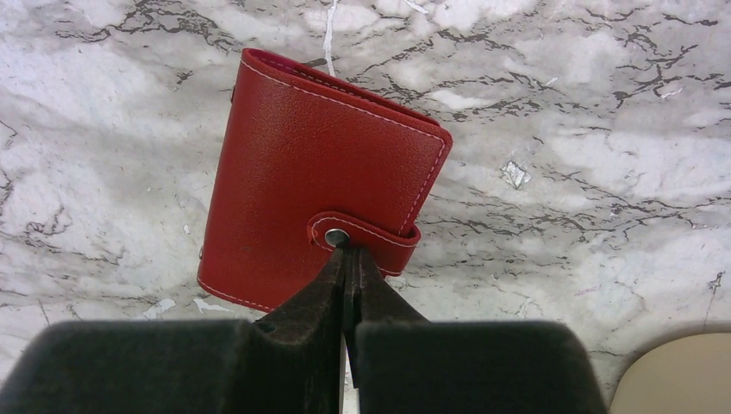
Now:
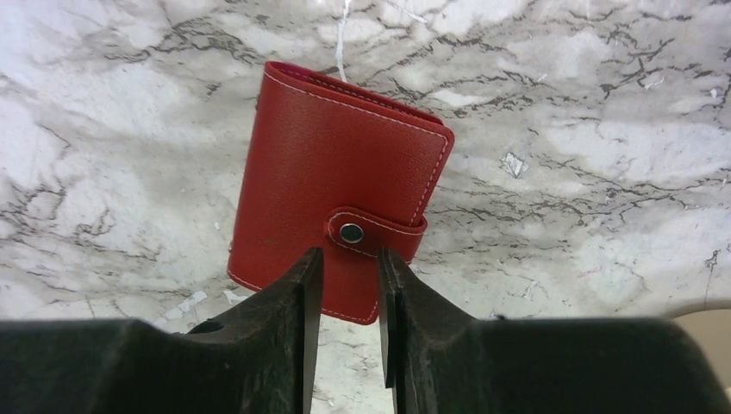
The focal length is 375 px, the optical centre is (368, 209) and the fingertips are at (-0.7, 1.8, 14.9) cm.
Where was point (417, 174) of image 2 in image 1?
[410, 179]
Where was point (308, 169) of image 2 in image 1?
[288, 174]
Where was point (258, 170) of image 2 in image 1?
[233, 169]
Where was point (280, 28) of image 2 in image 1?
[261, 11]
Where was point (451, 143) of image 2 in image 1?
[448, 147]
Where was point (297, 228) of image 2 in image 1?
[277, 233]
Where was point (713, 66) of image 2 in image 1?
out of view
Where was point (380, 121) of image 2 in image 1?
[372, 120]
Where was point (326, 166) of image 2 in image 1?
[308, 172]
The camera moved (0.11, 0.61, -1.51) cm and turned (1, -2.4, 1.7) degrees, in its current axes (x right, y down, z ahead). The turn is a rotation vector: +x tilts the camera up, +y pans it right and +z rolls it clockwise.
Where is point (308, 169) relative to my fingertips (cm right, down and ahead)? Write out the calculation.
Same point in image 1: (288, 174)
Lens distortion: small
Corrected for the turn = (288, 174) rotated by (-1, 2.4, -1.7) degrees = (303, 183)
Disparity in y = 183 - 169 = 14 px
Pixels from centre = 183 - 209 = -26 px
Depth = (focal length * move down - pixels from centre * move ahead) / disparity = (375 * 0.61 - (-26) * (-1.51)) / 14 = (228.75 - 39.26) / 14 = 189.49 / 14 = 13.5 cm
Right of the camera = (x - centre x) * depth / focal length = (308 - 368) * 13.5 / 375 = -2.2 cm
Down from the camera = (y - centre y) * depth / focal length = (169 - 209) * 13.5 / 375 = -1.4 cm
From the fingertips = (right, down, depth) - fingertips = (-2.2, -1.4, 13.5) - (-0.7, 1.8, 14.9) = (-1.5, -3.2, -1.4) cm
Between the fingers? no
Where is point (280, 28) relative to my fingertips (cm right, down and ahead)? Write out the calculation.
Same point in image 1: (261, 11)
Lens distortion: small
Corrected for the turn = (261, 11) rotated by (-1, 2.4, -1.7) degrees = (273, 24)
Disparity in x = 273 - 280 = -7 px, too small to triangulate
Depth ≈ 14.5 cm
Right of the camera = (x - centre x) * depth / focal length = (280 - 368) * 14.5 / 375 = -3.4 cm
Down from the camera = (y - centre y) * depth / focal length = (28 - 209) * 14.5 / 375 = -7.0 cm
From the fingertips = (right, down, depth) - fingertips = (-3.4, -7.0, 14.5) - (-0.7, 1.8, 14.9) = (-2.7, -8.8, -0.4) cm
Between the fingers? no
